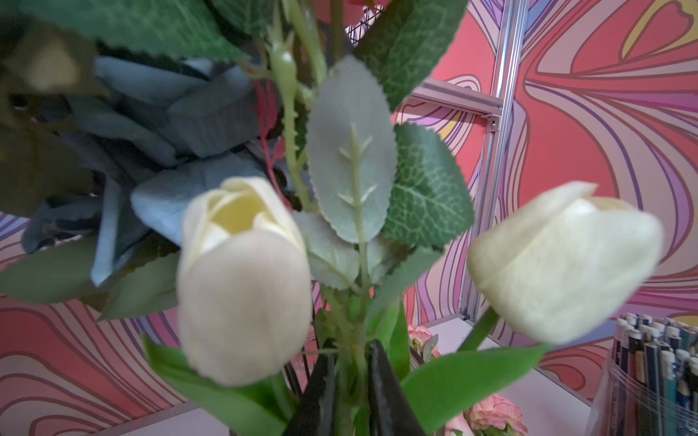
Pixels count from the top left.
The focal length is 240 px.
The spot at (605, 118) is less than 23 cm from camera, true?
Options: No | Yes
No

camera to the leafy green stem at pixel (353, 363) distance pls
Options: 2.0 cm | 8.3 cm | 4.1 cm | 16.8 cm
8.3 cm

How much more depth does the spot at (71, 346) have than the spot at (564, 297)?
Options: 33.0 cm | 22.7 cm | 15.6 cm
22.7 cm

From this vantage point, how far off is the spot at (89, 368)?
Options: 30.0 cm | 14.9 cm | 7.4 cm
30.0 cm

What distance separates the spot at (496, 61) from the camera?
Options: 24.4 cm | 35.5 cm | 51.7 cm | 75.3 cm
51.7 cm

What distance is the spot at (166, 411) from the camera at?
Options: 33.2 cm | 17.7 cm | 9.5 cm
33.2 cm

